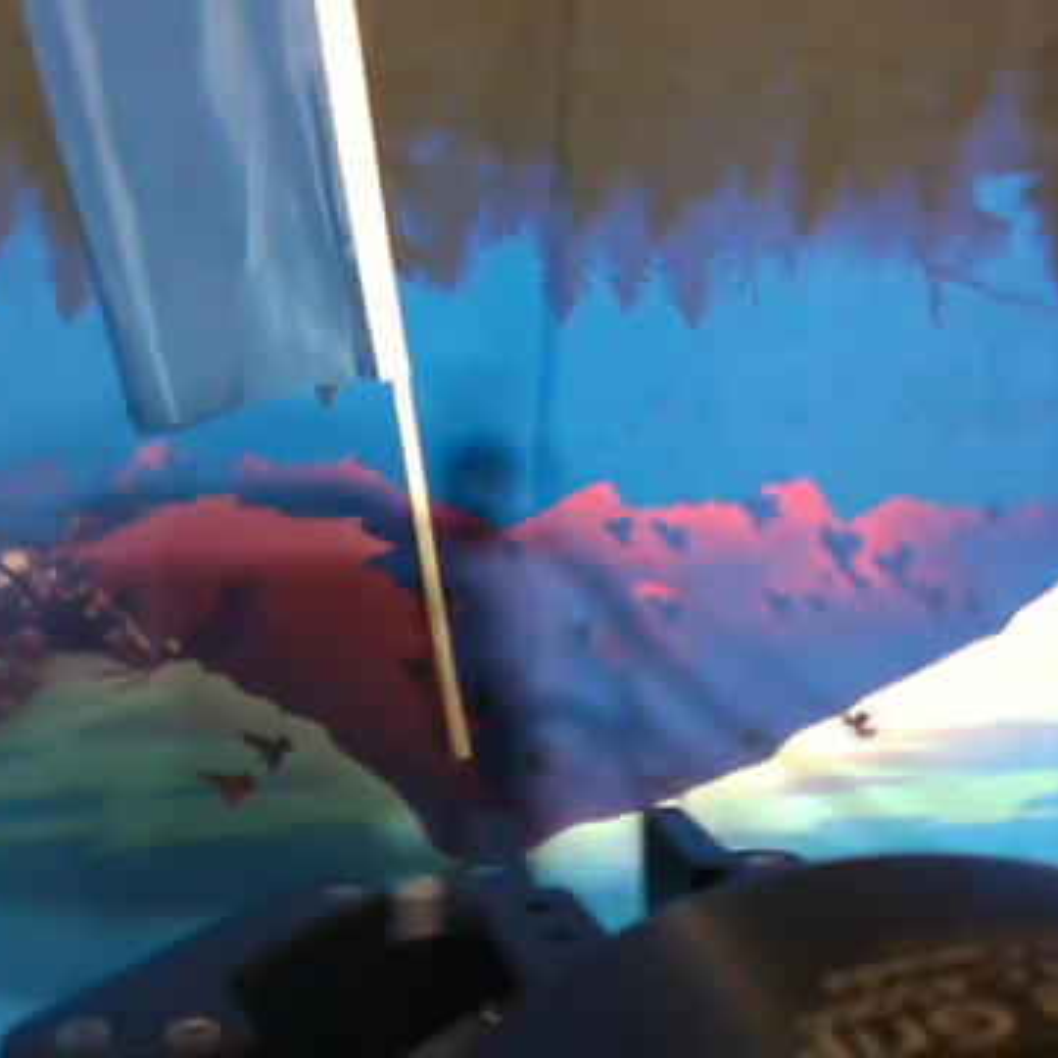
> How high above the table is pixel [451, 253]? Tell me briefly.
Its height is 0.000 m.
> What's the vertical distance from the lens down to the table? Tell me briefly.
It's 0.454 m up.
